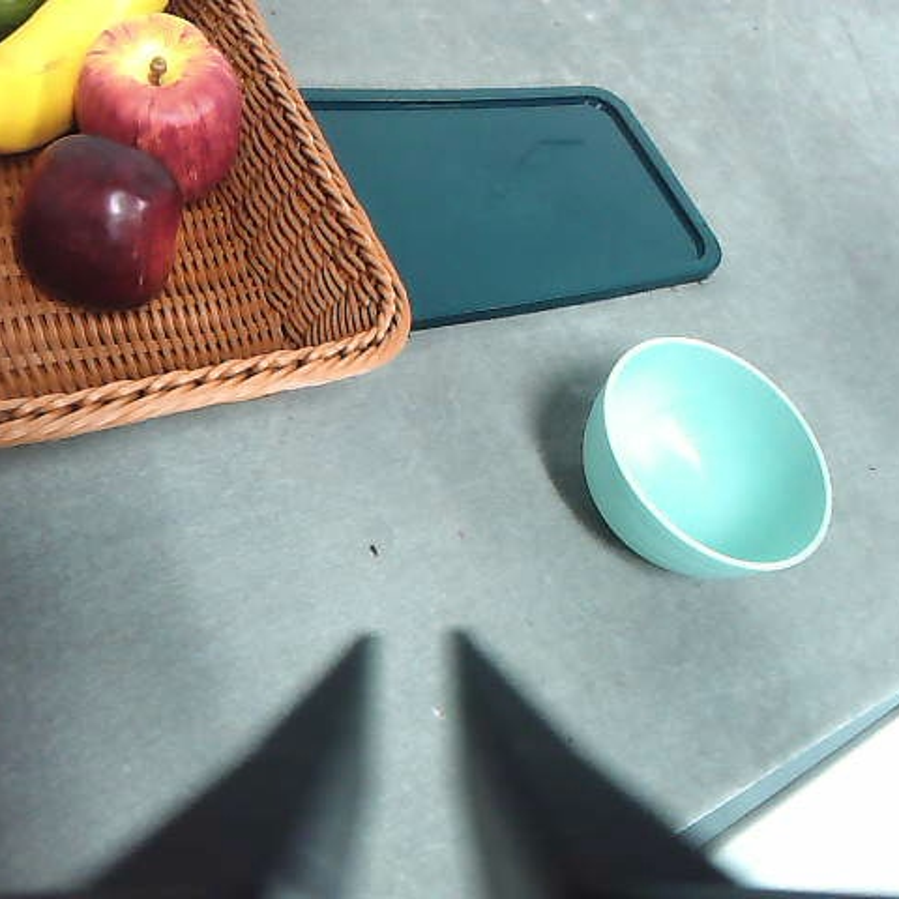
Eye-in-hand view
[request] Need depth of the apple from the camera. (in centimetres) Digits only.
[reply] 34.4
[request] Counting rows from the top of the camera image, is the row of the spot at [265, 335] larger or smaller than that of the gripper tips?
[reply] smaller
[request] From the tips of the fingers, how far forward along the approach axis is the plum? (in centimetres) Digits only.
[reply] 22.3
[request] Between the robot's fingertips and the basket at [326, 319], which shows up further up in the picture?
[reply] the basket at [326, 319]
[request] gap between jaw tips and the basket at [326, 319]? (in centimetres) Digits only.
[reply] 26.8
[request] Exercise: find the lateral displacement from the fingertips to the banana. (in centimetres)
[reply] 16.0 left
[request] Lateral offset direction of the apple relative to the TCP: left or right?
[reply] left
